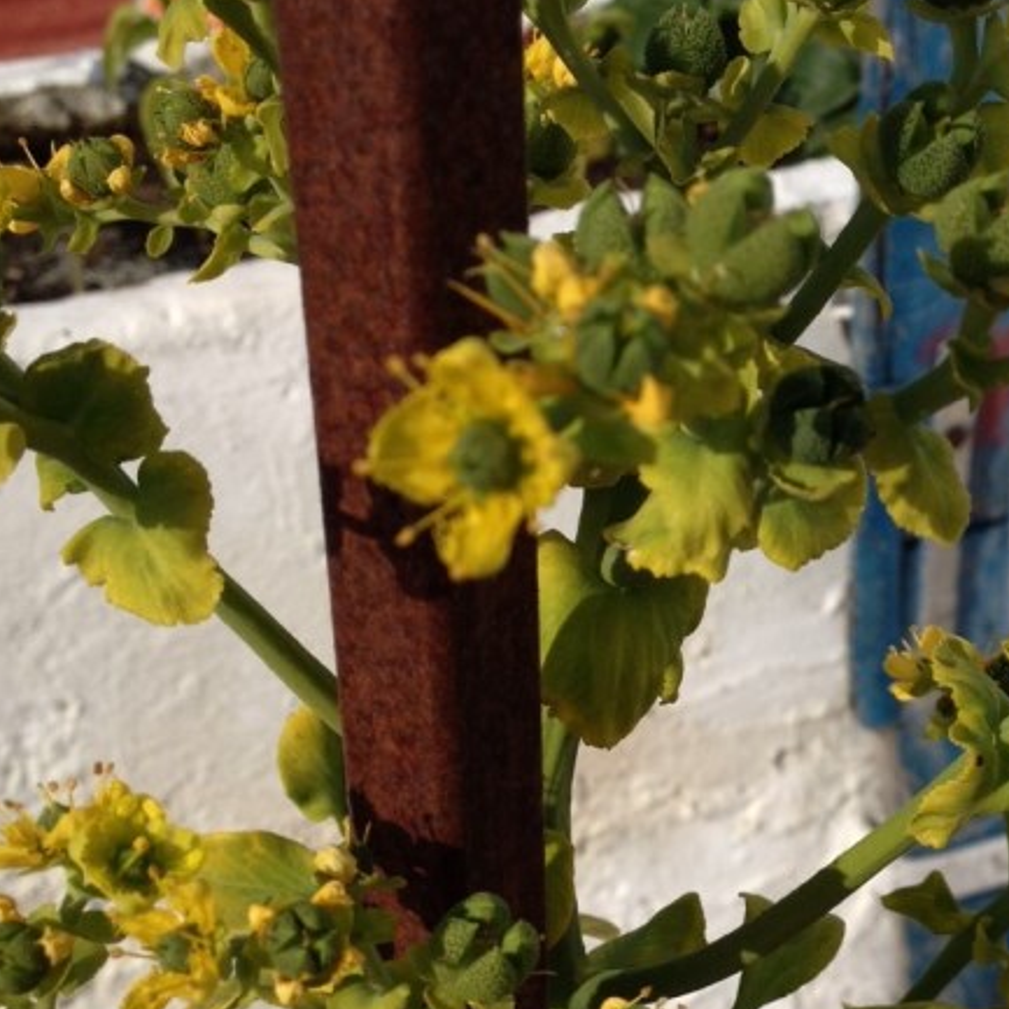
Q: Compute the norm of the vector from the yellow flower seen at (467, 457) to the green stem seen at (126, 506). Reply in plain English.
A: The estimated distance from the green stem seen at (126, 506) to the yellow flower seen at (467, 457) is 5.3 centimetres.
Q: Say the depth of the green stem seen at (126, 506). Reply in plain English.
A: From the viewpoint of this photo, the green stem seen at (126, 506) is 27.5 centimetres away.
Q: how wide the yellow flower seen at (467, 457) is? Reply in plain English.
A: The span of the yellow flower seen at (467, 457) from edge to edge is 1.5 centimetres.
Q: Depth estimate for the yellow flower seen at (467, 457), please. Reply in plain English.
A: The depth at the yellow flower seen at (467, 457) is 23.2 centimetres.
